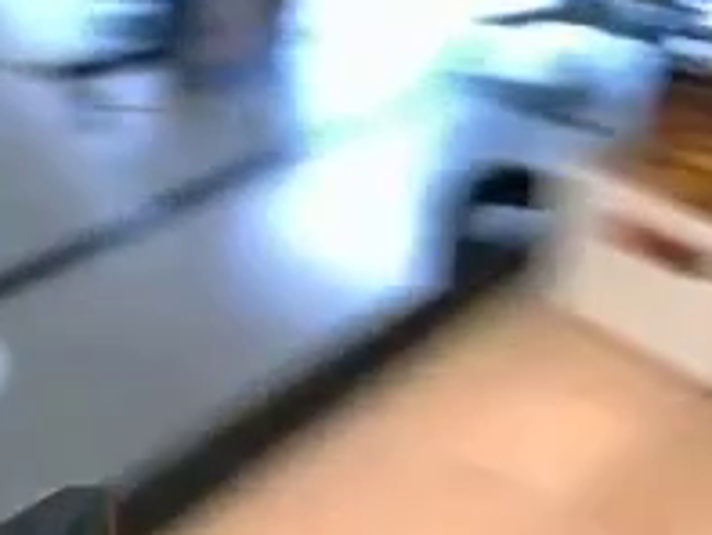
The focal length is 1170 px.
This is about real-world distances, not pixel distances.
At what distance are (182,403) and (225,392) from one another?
0.074 meters

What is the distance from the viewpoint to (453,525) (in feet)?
1.463

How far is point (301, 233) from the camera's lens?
7.866 ft

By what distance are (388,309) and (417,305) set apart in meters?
0.014

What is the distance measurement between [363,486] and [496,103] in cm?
268.6

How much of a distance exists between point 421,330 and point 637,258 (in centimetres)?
10.6

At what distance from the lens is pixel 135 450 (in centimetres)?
175.6

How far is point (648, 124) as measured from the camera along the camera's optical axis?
21.02 inches

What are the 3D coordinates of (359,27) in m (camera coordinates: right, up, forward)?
(0.009, 0.690, 3.436)

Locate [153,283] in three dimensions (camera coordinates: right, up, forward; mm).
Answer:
(-377, -32, 2177)

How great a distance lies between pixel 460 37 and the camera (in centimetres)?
340.1

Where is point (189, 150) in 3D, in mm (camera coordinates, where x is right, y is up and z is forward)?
(-382, 266, 2701)

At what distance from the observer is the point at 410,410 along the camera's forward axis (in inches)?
19.90

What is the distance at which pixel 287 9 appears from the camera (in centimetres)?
319.0

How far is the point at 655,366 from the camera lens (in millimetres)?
550

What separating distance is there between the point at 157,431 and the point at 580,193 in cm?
134.0

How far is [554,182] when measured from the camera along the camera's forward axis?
61.2 cm
